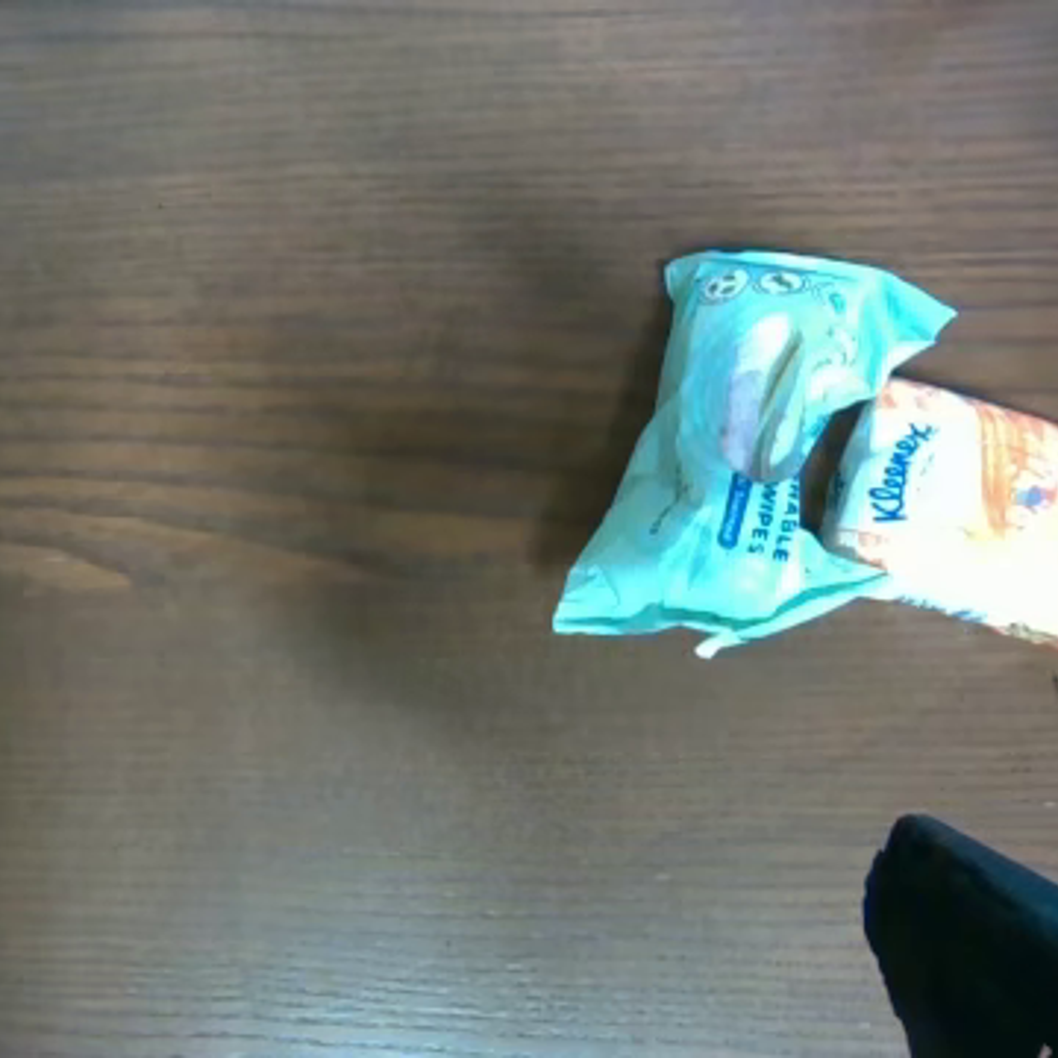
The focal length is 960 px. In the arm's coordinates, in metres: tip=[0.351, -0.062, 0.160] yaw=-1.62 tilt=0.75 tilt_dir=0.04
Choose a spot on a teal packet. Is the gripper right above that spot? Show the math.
Teal packet: pixel (703, 559)
Spot straight below the gripper: (447, 838)
Error right in the picture ≈ 0.063 m
Error up in the picture ≈ 0.065 m
Picture right, in the arm's axes = (cos(yaw), sin(yaw)) = (cos(-1.62), sin(-1.62)) = (-0.049, -0.999)
Picture up, in the arm's axes = (-sin(yaw), cos(yaw)) = (0.999, -0.049)
Move = error right · picture right + error up · picture up = 0.063 · (-0.049, -0.999) + 0.065 · (0.999, -0.049) = (0.062, -0.066) m
Goal = tip + move = (0.351, -0.062) + (0.062, -0.066) = (0.413, -0.128) m
Length of the move = √(0.062² + (-0.066)²) = 0.091 m
Lined up (within 0.02 m)? 0.091 ≥ 0.02, so no
